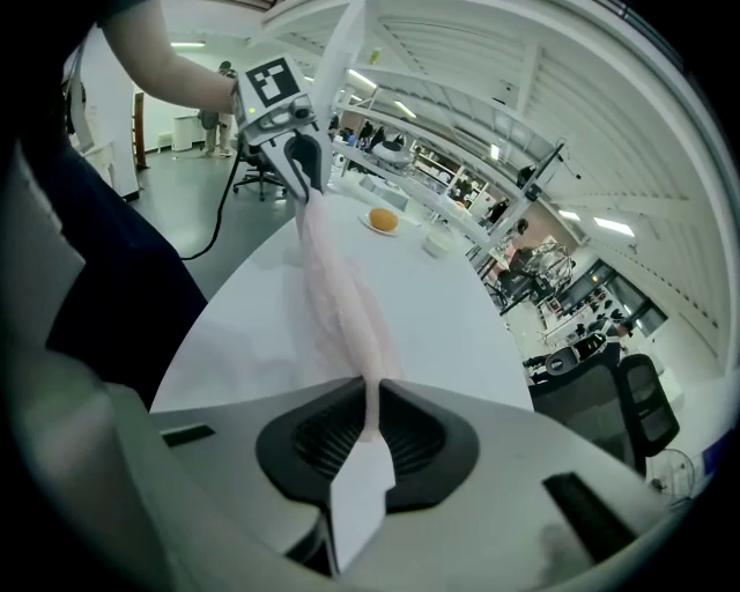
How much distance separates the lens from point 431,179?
204.61 inches

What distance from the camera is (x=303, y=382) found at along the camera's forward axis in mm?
191

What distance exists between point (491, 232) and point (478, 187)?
4.708 meters

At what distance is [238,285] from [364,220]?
414 mm

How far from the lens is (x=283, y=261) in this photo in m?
0.301

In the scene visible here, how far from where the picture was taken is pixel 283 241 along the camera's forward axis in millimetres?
338

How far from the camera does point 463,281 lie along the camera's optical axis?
0.533m

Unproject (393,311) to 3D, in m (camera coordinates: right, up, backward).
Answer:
(0.044, -0.041, -0.321)

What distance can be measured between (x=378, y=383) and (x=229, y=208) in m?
2.172

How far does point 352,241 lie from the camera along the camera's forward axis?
433 millimetres

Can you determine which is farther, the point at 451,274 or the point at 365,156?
the point at 365,156

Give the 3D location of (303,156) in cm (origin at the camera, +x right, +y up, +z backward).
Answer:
(-10.5, 20.9, -22.4)

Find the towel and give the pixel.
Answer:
(341,290)

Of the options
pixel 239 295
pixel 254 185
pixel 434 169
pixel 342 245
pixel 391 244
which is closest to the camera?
pixel 239 295

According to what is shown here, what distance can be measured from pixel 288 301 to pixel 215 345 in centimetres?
12.0

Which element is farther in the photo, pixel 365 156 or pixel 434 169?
pixel 434 169

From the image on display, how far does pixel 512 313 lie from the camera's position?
306.7 cm

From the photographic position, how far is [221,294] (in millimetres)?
213
